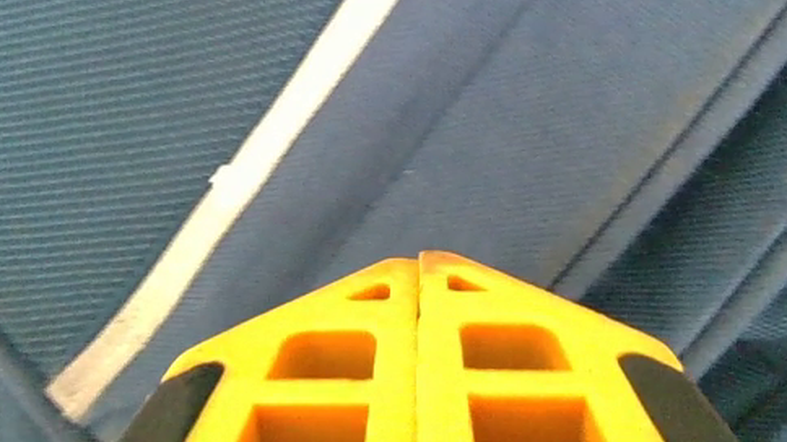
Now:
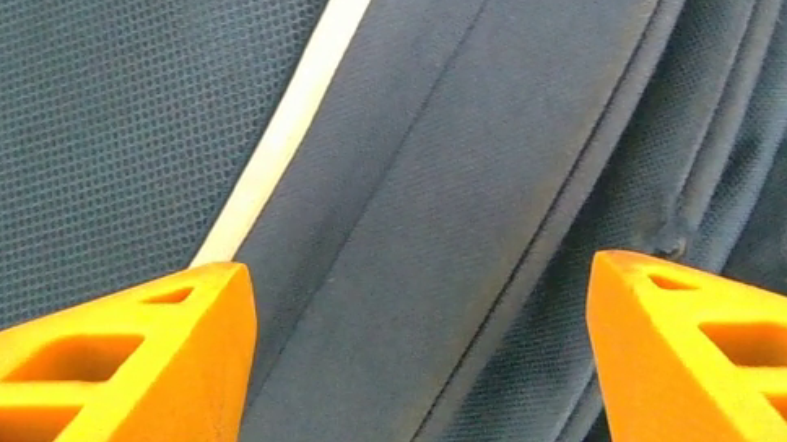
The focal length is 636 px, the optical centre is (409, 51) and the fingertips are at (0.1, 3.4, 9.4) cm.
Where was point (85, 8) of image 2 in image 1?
out of view
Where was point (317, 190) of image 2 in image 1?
[405, 66]
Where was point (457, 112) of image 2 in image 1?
out of view
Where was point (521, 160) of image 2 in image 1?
[662, 58]
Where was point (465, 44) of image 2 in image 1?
out of view
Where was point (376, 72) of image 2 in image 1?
out of view
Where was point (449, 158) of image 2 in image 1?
[569, 47]
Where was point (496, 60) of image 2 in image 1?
out of view
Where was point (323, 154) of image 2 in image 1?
[415, 25]
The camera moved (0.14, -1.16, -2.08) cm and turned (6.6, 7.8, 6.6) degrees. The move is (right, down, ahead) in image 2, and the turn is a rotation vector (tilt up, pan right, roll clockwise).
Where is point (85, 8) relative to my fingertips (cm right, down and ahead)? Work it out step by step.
Same point in image 1: out of view, so can't triangulate
Depth ≈ 12.3 cm
Right of the camera = (x − centre x) × depth ÷ focal length = (85 − 409) × 12.3 ÷ 636 = -6.3 cm
Down from the camera = (y − centre y) × depth ÷ focal length = (8 − 51) × 12.3 ÷ 636 = -0.8 cm
From the fingertips = (right, down, depth) − fingertips = (-6.3, -0.8, 12.3) − (0.1, 3.4, 9.4) = (-6.4, -4.2, 2.9) cm
Is that point where the fingertips would close? no
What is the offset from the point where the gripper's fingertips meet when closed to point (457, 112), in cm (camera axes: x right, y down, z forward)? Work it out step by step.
Same point in image 1: out of view, so can't triangulate
Depth ≈ 11.5 cm
Right of the camera = (x − centre x) × depth ÷ focal length = (457 − 409) × 11.5 ÷ 636 = 0.9 cm
Down from the camera = (y − centre y) × depth ÷ focal length = (112 − 51) × 11.5 ÷ 636 = 1.1 cm
From the fingertips = (right, down, depth) − fingertips = (0.9, 1.1, 11.5) − (0.1, 3.4, 9.4) = (0.8, -2.3, 2.1) cm
Is that point where the fingertips would close? no
